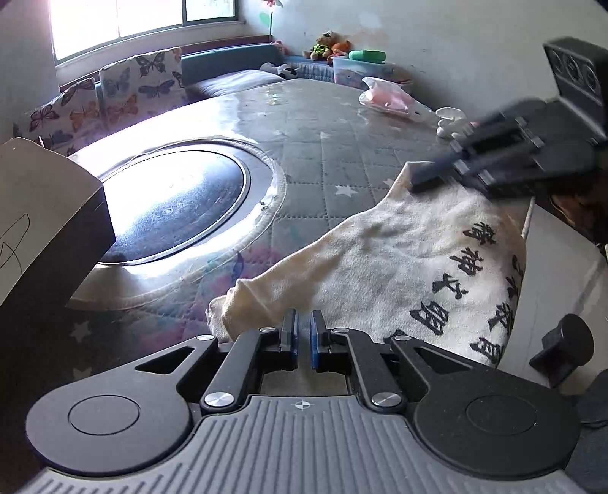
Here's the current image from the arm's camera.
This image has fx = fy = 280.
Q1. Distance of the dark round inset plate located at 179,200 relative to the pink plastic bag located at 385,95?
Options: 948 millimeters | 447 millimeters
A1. 447 millimeters

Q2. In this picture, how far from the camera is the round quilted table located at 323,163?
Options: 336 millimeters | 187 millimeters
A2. 336 millimeters

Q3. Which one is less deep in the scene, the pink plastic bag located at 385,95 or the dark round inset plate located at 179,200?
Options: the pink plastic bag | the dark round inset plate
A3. the dark round inset plate

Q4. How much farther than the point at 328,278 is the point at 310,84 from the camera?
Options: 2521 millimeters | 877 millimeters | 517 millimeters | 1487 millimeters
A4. 517 millimeters

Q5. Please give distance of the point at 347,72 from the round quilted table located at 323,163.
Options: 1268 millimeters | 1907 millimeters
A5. 1907 millimeters

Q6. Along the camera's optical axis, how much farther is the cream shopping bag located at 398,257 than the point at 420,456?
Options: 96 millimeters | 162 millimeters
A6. 162 millimeters

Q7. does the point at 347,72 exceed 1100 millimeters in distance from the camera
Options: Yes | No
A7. Yes

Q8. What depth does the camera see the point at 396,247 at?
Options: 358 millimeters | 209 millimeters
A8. 209 millimeters

